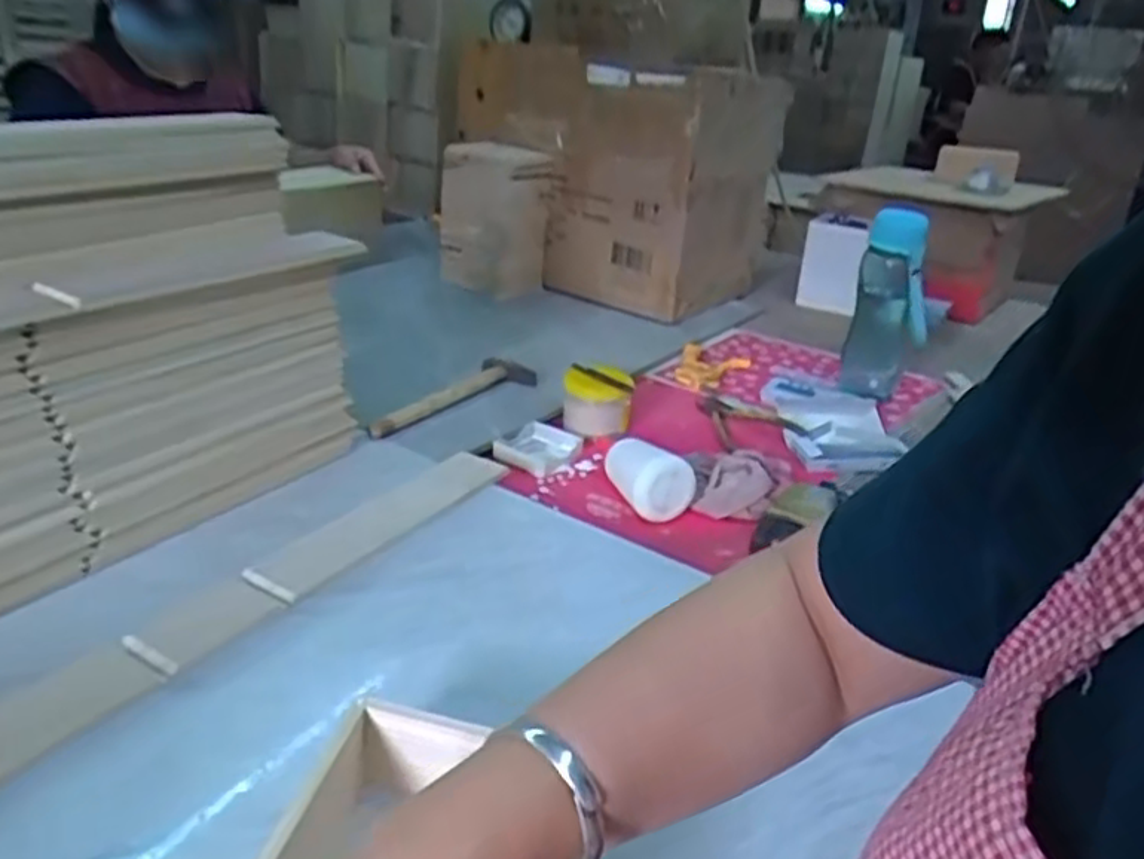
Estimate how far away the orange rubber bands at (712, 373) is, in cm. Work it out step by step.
Edge pixels: (683, 348), (750, 367)
True size ≈ 9.6 cm
Size in pixels = √((750 - 683)² + (367 - 348)²) = 70 px
Focal length ≈ 880 px
Distance from the camera = focal length · true size / size in pixels = 880 · 9.6 / 70 = 120.7 cm
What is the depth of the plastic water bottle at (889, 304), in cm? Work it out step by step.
Edge pixels: (912, 209), (872, 398)
True size ≈ 24.5 cm
Size in pixels = √((912 - 872)² + (398 - 209)²) = 193 px
Distance from the camera = focal length · true size / size in pixels = 880 · 24.5 / 193 = 111.7 cm
